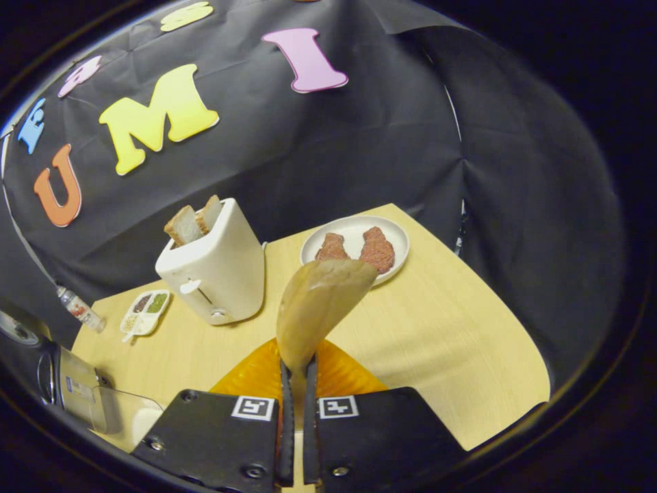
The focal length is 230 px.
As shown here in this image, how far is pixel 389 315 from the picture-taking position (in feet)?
0.933

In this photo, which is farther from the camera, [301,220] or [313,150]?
[301,220]

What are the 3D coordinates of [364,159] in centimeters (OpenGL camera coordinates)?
(11.5, 29.3, -60.8)

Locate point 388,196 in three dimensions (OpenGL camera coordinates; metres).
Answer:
(0.200, 0.182, -0.689)

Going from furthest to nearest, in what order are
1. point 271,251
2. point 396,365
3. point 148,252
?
point 148,252, point 271,251, point 396,365

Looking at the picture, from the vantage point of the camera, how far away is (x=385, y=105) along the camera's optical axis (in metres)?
0.529

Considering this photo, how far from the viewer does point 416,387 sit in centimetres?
18.6

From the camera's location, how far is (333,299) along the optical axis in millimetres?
80

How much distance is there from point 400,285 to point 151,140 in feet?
2.381

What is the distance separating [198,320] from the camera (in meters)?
0.344

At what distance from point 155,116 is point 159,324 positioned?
0.634 meters

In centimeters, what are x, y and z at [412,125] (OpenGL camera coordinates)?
(28.9, 43.7, -57.6)

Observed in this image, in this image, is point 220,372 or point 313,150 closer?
point 220,372

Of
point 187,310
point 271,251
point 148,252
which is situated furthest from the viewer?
point 148,252

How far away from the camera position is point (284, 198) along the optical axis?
60.3cm

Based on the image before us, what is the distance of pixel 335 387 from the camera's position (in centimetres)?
8.0

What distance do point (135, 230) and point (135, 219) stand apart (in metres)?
0.042

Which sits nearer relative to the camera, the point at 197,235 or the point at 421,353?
the point at 421,353

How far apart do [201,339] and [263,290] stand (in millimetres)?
152

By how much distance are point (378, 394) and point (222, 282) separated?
0.269m

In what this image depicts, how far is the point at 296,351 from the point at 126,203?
2.340ft

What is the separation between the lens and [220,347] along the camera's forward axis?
0.931ft

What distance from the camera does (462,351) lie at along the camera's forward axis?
0.672ft
